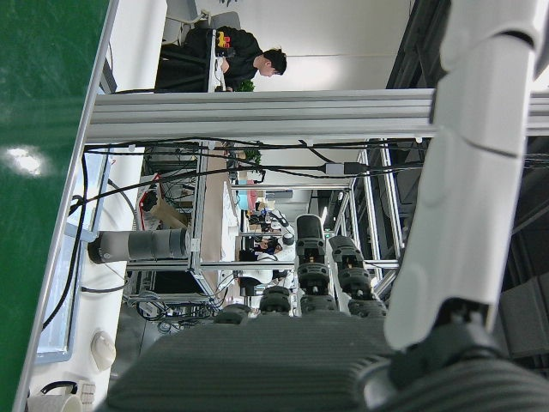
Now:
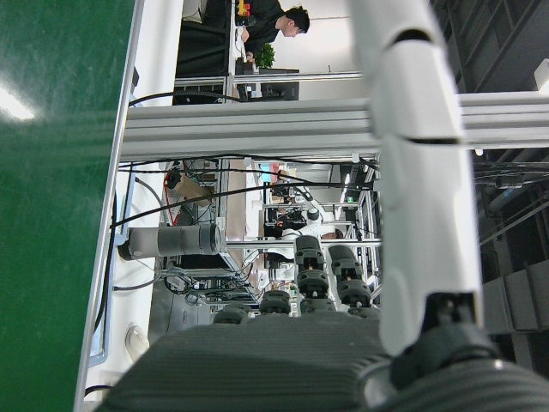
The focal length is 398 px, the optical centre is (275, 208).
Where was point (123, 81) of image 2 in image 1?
[96, 52]
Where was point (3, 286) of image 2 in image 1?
out of view
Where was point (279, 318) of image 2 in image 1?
on the gripper
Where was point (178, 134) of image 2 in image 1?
[148, 118]
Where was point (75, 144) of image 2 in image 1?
[49, 88]
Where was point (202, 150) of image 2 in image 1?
[169, 133]
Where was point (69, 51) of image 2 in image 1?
[49, 10]
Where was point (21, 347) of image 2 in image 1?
out of view
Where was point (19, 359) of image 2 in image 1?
out of view
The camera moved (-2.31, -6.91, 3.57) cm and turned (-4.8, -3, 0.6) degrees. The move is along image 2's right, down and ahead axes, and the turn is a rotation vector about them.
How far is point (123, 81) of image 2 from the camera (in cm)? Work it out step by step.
In image 1: (96, 52)
Lens distortion: small
Corrected for the turn = (96, 52) rotated by (4.8, 3, -0.6) degrees = (113, 18)
Disparity in y = 18 - 81 = -63 px
Pixels from centre = 18 - 208 = -190 px
Depth = (focal length * move down - pixels from centre * move ahead) / disparity = (398 * (-6.91) - (-190) * 3.57) / (-63) = (-2750.18 - (-678.3)) / (-63) = -2071.88 / (-63) = 32.9 cm
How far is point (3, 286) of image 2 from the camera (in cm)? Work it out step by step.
In image 1: out of view, so can't triangulate
Estimated depth: about 18.8 cm
